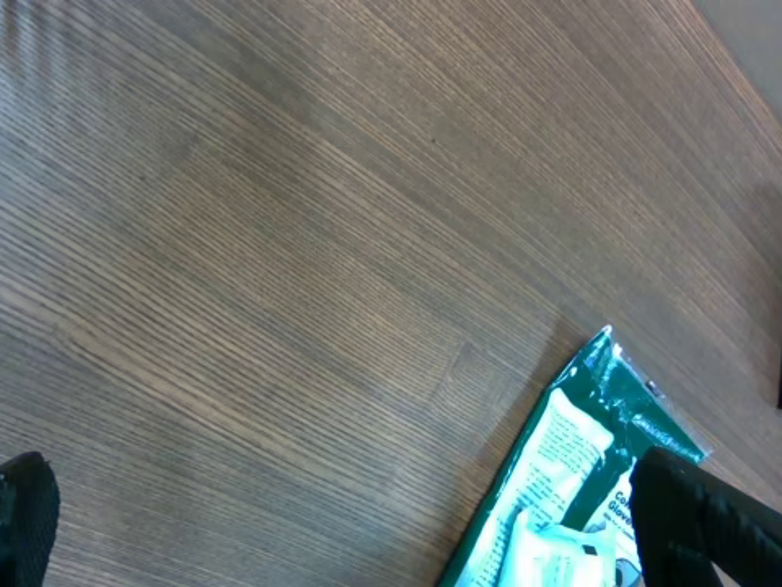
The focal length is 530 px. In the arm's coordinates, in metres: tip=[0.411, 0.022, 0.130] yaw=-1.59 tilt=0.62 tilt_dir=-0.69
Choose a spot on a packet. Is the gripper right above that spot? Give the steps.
Packet: pixel (600, 421)
Going straight down, the gripper lands at: (217, 375)
Error right in the picture ≈ 0.221 m
Error up in the picture ≈ -0.037 m
Picture right, in the arm's axes = (cos(yaw), sin(yaw)) = (cos(-1.59), sin(-1.59)) = (-0.019, -1.000)
Picture up, in the arm's axes = (-sin(yaw), cos(yaw)) = (1.000, -0.019)
Move = error right × picture right + error up × picture up = 0.221 × (-0.019, -1.000) + (-0.037) × (1.000, -0.019) = (-0.041, -0.220) m
New position = tip + move = (0.411, 0.022) + (-0.041, -0.220) = (0.370, -0.198) m
Length of the move = √((-0.041)² + (-0.220)²) = 0.224 m
Lined up (within 0.02 m)? 0.224 ≥ 0.02, so no
